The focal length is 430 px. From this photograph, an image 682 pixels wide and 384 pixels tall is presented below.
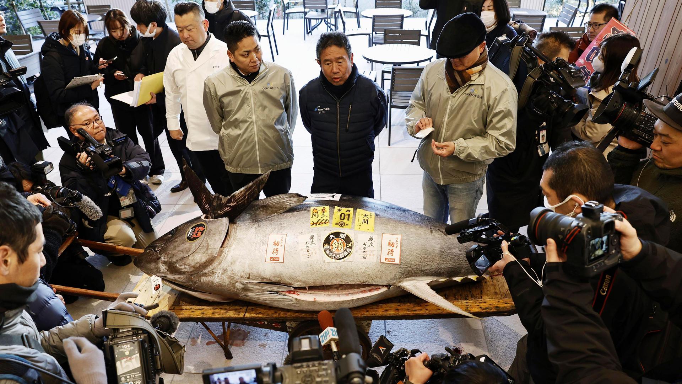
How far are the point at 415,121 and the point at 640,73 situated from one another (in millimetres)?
2559

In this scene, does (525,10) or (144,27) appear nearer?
(144,27)

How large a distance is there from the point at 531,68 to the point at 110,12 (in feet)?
10.8

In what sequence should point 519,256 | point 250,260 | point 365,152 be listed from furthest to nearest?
point 365,152 > point 250,260 > point 519,256

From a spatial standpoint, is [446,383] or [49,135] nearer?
[446,383]

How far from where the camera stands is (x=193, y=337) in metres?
2.65

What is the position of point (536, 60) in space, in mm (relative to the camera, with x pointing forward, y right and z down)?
(2580, 1164, -780)

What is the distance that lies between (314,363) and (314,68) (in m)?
6.34

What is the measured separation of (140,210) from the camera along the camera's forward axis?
321cm

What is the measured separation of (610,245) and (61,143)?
301 centimetres

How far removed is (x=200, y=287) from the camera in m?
2.23

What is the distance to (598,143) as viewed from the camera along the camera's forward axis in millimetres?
2854

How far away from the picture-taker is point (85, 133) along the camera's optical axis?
2809 mm

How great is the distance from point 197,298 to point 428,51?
4.62 metres

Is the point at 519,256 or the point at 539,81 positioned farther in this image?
the point at 539,81

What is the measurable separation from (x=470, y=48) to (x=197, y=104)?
6.57ft

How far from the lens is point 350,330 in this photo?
3.81 feet

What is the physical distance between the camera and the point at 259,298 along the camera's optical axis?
220cm

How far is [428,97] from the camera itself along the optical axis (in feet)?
8.60

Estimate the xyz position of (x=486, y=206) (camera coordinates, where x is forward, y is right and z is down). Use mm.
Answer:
(3824, 1284, 130)

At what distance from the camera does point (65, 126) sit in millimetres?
3504

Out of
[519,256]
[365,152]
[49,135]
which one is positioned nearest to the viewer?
[519,256]

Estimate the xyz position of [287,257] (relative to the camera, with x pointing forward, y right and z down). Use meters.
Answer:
(2.22, -0.27, 0.34)
